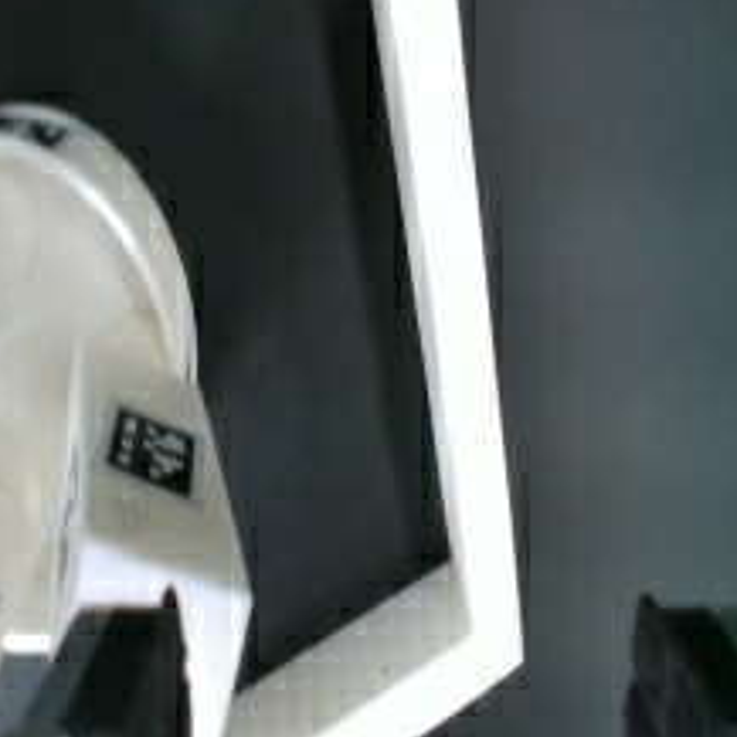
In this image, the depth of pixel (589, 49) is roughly 21 cm.
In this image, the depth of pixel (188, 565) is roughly 12 cm.
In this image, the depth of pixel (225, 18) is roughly 18 cm.
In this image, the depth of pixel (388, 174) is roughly 20 cm.
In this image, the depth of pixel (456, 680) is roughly 23 cm.
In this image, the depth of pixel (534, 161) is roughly 22 cm.
